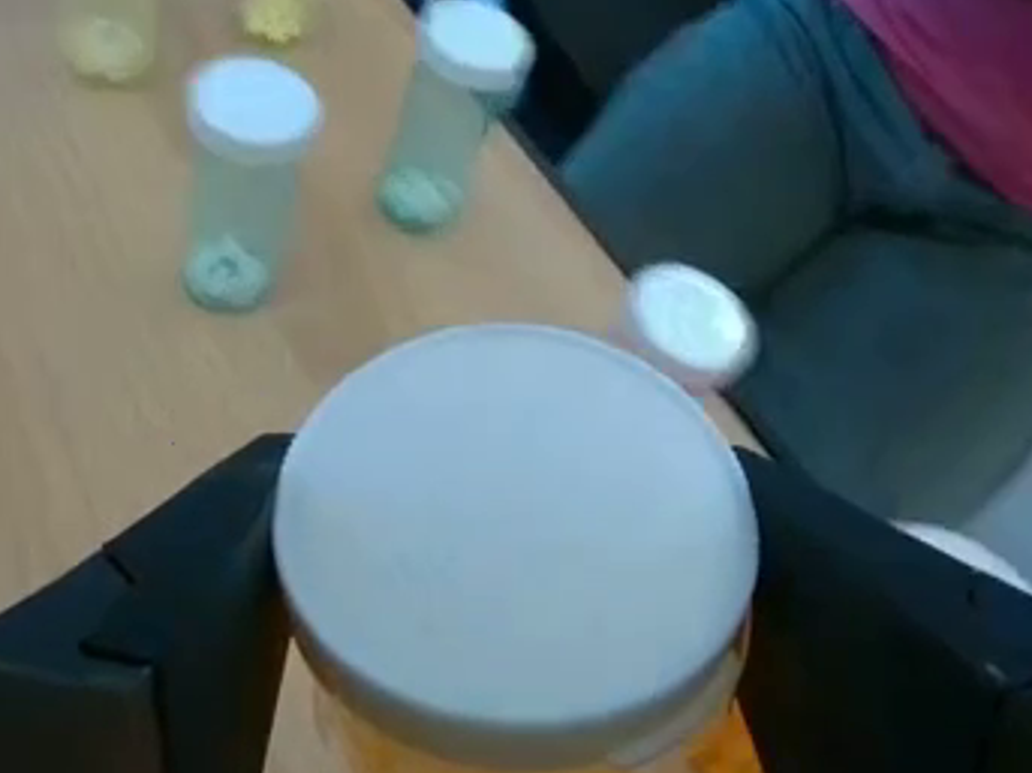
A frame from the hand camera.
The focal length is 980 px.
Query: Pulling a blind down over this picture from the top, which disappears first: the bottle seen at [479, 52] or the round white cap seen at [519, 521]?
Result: The bottle.
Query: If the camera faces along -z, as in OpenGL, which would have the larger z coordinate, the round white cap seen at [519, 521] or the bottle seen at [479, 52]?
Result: The round white cap.
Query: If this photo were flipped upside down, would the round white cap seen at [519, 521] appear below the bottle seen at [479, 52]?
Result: No.
